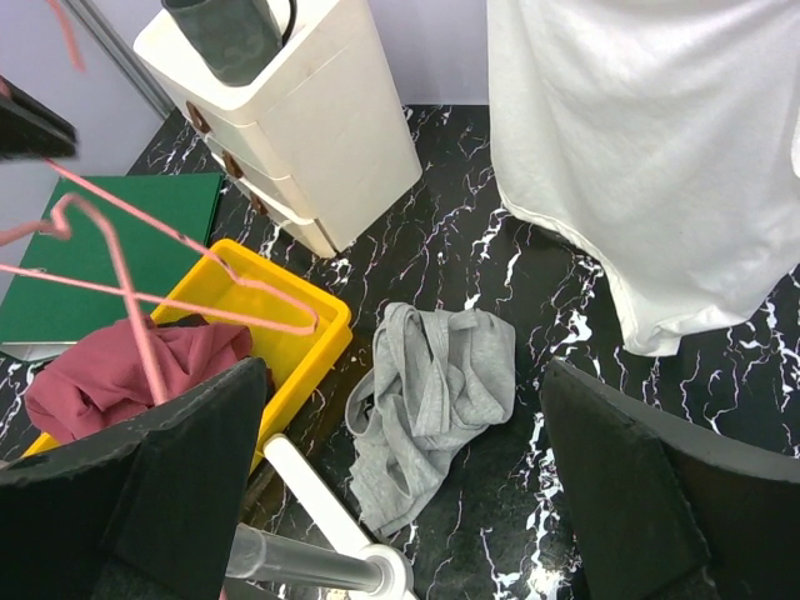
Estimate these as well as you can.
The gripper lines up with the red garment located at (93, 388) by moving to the left.
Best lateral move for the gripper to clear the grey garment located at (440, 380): left.
